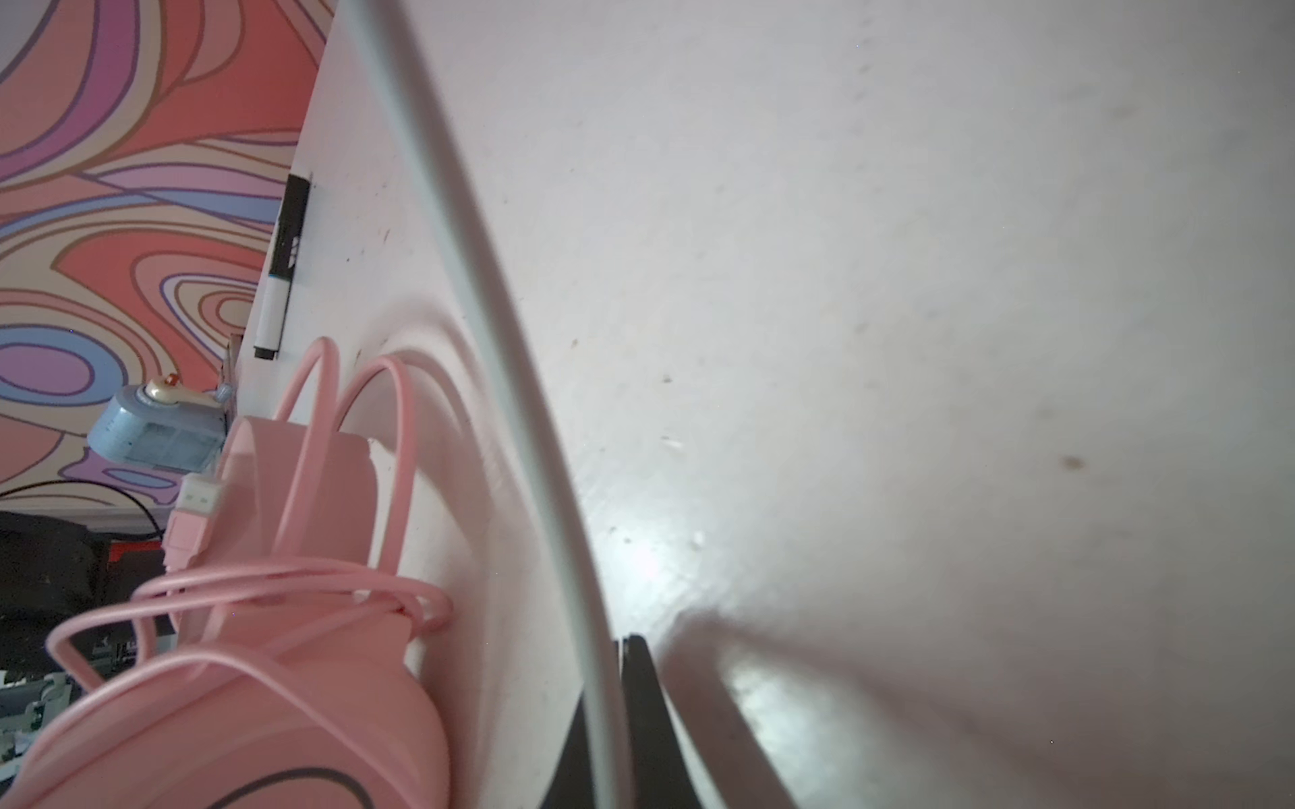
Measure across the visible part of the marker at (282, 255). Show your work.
Physical size ≈ 14.6 cm
Edges: (262, 359), (298, 176)
Size in pixels = √((298 - 262)² + (359 - 176)²) = 187 px
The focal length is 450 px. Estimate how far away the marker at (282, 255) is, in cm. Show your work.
Distance from the camera = focal length × physical size / size in pixels = 450 × 14.6 / 187 = 35.1 cm
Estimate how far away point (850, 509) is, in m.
0.080
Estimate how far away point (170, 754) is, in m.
0.096
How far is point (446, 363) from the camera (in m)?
0.184
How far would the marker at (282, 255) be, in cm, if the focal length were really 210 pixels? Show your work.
Distance from the camera = focal length × physical size / size in pixels = 210 × 14.6 / 187 = 16.4 cm
